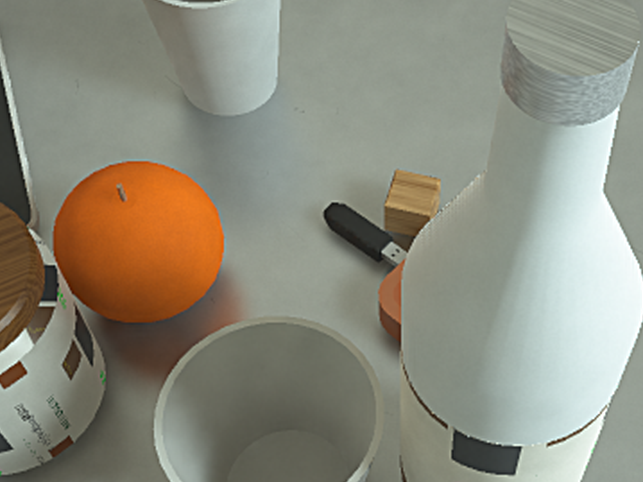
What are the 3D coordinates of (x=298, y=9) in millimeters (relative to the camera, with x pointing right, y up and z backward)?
(-12, 134, -659)

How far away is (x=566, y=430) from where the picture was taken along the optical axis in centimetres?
34.3

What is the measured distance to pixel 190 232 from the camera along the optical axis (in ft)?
1.670

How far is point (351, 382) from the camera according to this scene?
0.457m

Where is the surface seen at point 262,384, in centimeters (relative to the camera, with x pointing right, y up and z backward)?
(-2.5, -6.2, -48.3)

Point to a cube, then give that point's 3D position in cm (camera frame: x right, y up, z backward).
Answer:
(411, 203), at (4.5, 1.9, -55.3)

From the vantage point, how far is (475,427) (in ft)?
1.123

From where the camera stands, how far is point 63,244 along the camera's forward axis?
51.1 cm

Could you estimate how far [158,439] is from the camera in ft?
1.407

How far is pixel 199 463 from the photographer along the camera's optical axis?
1.540 feet

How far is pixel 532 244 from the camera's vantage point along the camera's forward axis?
28.7 centimetres
